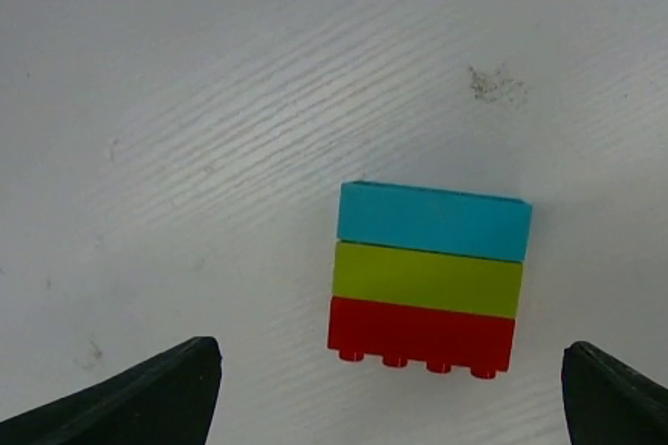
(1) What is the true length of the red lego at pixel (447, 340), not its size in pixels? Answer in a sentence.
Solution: The object referred to as the red lego at pixel (447, 340) is roughly 6.3 cm long.
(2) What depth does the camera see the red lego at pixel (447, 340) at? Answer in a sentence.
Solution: Along the camera's viewing axis, the red lego at pixel (447, 340) is 20.5 cm out.
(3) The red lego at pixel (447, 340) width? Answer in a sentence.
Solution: From the image, the width of the red lego at pixel (447, 340) is estimated at 1.8 cm.
